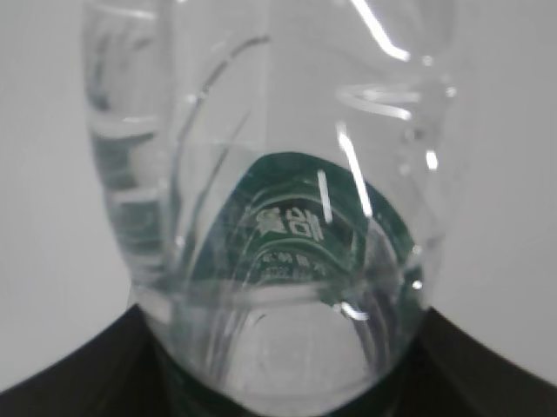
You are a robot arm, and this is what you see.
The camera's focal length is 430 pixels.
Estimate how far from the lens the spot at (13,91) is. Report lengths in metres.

around 0.278 m

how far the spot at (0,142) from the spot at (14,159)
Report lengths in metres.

around 0.016 m

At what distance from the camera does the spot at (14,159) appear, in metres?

around 0.285 m

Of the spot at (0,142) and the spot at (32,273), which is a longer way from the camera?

the spot at (32,273)

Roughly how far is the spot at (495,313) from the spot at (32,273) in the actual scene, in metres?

around 0.322 m

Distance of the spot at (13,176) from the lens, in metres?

around 0.285 m

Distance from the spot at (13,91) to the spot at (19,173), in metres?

around 0.054 m

